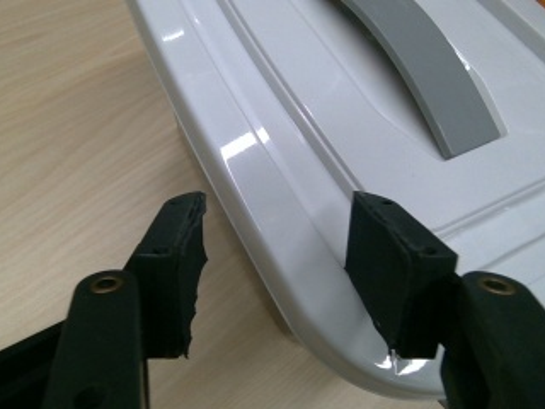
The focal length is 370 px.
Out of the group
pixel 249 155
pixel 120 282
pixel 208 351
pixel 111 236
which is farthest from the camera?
pixel 111 236

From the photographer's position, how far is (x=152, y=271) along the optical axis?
73 mm

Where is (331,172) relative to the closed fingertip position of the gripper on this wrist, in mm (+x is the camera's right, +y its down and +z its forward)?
(20, -19, 23)

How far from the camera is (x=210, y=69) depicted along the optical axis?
154 mm

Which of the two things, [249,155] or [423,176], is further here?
[423,176]

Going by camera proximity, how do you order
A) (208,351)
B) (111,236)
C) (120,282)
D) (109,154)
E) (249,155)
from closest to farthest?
(120,282) < (249,155) < (208,351) < (111,236) < (109,154)

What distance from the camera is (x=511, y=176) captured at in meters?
0.16

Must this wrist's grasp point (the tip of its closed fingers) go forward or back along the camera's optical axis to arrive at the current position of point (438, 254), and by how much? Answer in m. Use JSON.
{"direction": "back", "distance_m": 0.039}

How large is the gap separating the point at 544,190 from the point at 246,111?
0.420ft

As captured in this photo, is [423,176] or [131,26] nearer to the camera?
[423,176]

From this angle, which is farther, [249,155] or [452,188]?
[452,188]

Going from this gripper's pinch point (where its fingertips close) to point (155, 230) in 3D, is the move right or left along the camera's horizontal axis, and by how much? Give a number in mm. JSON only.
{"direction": "left", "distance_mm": 28}

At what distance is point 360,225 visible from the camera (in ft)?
0.32

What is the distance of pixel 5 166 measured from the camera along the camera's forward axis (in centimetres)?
24.6

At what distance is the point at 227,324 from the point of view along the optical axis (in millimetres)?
223

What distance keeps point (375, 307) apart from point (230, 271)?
0.16m

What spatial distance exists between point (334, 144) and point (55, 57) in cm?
27.5

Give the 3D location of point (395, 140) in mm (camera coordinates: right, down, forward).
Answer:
(52, -27, 162)

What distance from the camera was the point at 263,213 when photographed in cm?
11.5

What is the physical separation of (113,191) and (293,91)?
0.15 metres

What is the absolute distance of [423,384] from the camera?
0.10 meters

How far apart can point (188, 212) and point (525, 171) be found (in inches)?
5.97

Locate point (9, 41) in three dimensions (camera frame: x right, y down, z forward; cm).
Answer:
(-22.5, -13.9, 29.8)

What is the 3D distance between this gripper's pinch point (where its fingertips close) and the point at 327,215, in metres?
0.02

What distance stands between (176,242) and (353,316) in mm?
52

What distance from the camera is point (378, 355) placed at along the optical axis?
0.10 m

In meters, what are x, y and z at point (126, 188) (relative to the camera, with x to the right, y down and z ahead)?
(-0.102, -0.011, 0.252)
